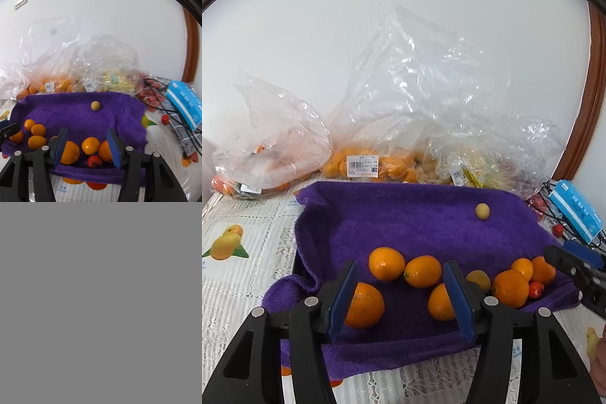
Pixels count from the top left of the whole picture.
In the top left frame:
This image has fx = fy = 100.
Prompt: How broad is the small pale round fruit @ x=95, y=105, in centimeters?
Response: It's about 2.5 cm across.

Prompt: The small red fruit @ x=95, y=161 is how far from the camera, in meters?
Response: Depth: 0.134 m.

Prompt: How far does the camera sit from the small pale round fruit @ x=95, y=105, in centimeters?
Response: The depth is 24.7 cm.

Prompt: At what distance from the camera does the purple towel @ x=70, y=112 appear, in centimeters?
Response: I'd estimate 26.3 cm.

